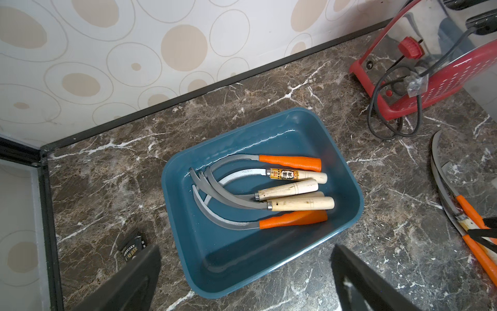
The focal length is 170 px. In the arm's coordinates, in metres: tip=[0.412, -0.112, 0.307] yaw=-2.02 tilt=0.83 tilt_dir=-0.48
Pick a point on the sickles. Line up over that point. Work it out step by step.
Sickles: pixel (268, 193)
Spot straight below the gripper: (242, 232)
Gap right in the image: about 0.054 m
Gap up in the image: about 0.072 m
Image right, in the arm's axes = (cos(yaw), sin(yaw)) = (cos(-2.02), sin(-2.02)) = (-0.434, -0.901)
Image up, in the arm's axes = (-sin(yaw), cos(yaw)) = (0.901, -0.434)
Move = gap right * image right + gap up * image up = 0.054 * (-0.434, -0.901) + 0.072 * (0.901, -0.434) = (0.041, -0.080) m
New position = tip + move = (0.412, -0.112) + (0.041, -0.080) = (0.453, -0.192) m
Distance to move = sqrt(0.041^2 + (-0.080)^2) = 0.090 m
Lined up to begin with (within 0.02 m)? 0.090 >= 0.02, so no
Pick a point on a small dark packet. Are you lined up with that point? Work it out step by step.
Small dark packet: pixel (131, 247)
Spot straight below the gripper: (242, 232)
Gap right in the image: about -0.216 m
Gap up in the image: about -0.024 m
Image right, in the arm's axes = (cos(yaw), sin(yaw)) = (cos(-2.02), sin(-2.02)) = (-0.434, -0.901)
Image up, in the arm's axes = (-sin(yaw), cos(yaw)) = (0.901, -0.434)
Move = gap right * image right + gap up * image up = -0.216 * (-0.434, -0.901) + (-0.024) * (0.901, -0.434) = (0.072, 0.205) m
New position = tip + move = (0.412, -0.112) + (0.072, 0.205) = (0.484, 0.093) m
Distance to move = sqrt(0.072^2 + 0.205^2) = 0.217 m
Lined up (within 0.02 m)? 0.217 >= 0.02, so no
